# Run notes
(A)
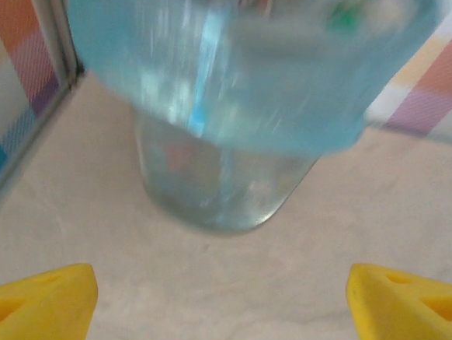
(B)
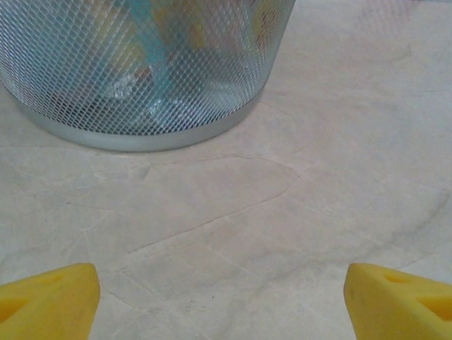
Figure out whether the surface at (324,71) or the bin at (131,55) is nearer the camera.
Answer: bin at (131,55)
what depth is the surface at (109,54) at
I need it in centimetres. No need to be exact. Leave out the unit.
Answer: 15
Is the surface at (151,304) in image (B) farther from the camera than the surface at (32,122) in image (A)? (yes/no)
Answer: no
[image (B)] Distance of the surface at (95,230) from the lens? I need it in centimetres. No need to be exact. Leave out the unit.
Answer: 17
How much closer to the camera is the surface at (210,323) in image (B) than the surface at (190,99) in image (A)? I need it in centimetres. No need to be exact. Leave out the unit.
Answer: 4
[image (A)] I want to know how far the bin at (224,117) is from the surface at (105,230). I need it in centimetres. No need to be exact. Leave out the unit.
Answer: 25
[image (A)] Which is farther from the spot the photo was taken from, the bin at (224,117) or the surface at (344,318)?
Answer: surface at (344,318)
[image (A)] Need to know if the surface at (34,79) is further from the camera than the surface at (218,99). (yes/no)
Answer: yes
